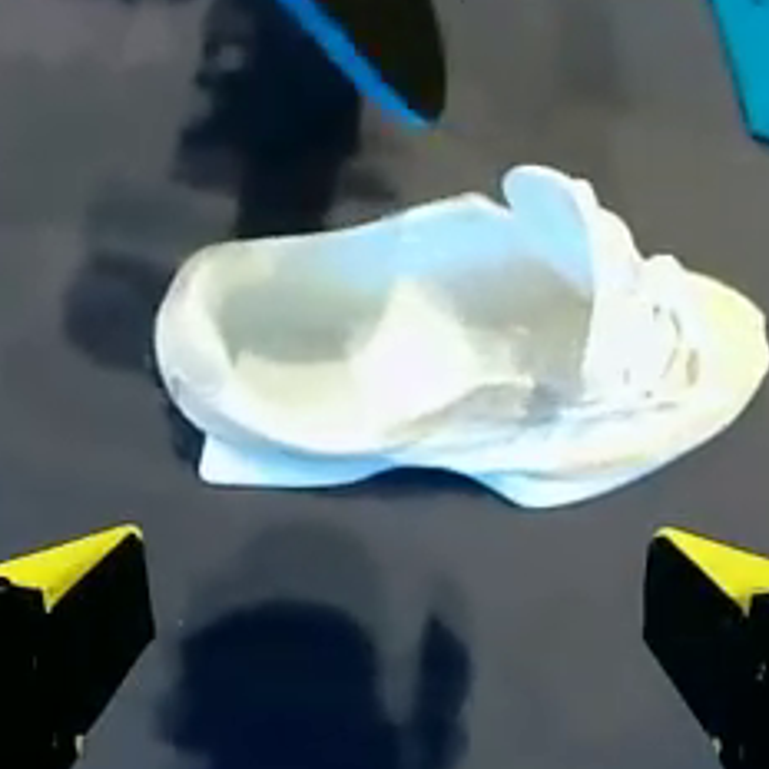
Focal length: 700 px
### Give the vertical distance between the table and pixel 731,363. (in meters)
Its height is 0.061 m.

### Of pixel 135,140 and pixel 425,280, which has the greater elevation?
Pixel 425,280 is higher.

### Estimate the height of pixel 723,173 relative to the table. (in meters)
Its height is 0.000 m.

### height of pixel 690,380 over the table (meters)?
It's 0.065 m up.

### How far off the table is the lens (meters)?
The camera is at 0.330 m.

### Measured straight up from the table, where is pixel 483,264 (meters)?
Its height is 0.093 m.

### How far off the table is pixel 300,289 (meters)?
It's 0.072 m up.

